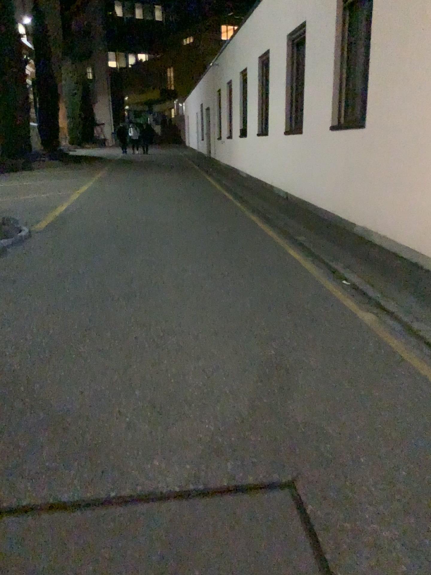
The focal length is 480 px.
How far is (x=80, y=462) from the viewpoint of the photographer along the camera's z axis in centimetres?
207

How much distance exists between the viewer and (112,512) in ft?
5.93

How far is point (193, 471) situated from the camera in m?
2.02

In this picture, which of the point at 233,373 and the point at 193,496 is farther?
the point at 233,373

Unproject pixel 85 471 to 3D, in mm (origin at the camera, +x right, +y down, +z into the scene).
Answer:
(-548, 807, 2018)

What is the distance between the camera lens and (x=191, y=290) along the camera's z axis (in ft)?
13.9

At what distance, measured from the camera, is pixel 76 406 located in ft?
8.14

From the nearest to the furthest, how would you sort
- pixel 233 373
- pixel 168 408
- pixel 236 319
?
1. pixel 168 408
2. pixel 233 373
3. pixel 236 319

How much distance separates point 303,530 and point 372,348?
1669 mm

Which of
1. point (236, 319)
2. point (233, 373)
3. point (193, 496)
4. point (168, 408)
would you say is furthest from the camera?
point (236, 319)

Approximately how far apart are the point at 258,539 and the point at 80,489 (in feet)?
2.41

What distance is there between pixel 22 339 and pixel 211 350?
1.30 metres

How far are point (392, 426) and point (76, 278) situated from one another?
3.14 metres

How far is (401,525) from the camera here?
1.75 m

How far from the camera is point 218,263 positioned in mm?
4996

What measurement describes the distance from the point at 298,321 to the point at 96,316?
1537mm

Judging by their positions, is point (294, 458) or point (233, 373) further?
point (233, 373)

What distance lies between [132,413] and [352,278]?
9.20 feet

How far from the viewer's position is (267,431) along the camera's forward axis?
7.52ft

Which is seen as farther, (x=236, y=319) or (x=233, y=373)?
(x=236, y=319)

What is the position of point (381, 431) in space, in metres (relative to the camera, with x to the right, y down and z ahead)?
(0.80, 0.72, 2.29)

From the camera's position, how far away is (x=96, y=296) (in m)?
4.04

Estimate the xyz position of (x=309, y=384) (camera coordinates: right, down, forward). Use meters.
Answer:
(0.54, 0.59, 2.71)
